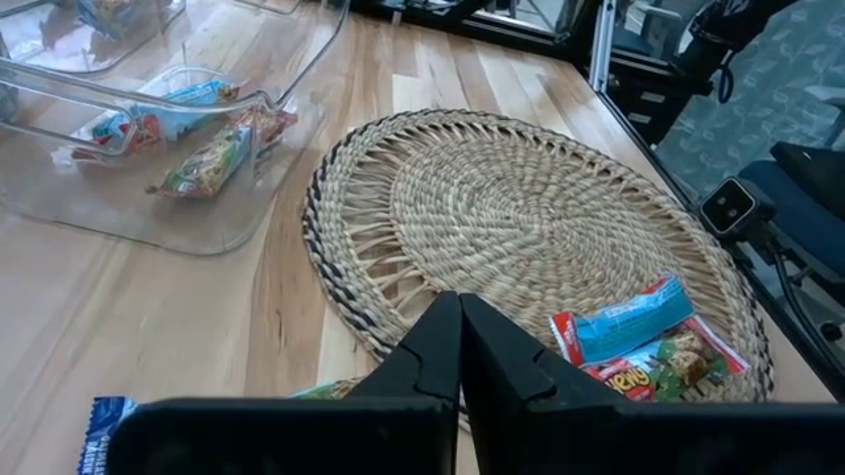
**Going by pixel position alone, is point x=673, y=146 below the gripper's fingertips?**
no

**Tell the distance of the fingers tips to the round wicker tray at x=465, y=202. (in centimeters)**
25.2

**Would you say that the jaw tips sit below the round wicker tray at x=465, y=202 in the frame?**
yes

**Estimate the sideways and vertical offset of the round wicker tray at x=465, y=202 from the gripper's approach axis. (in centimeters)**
right: 2.2; down: 3.5

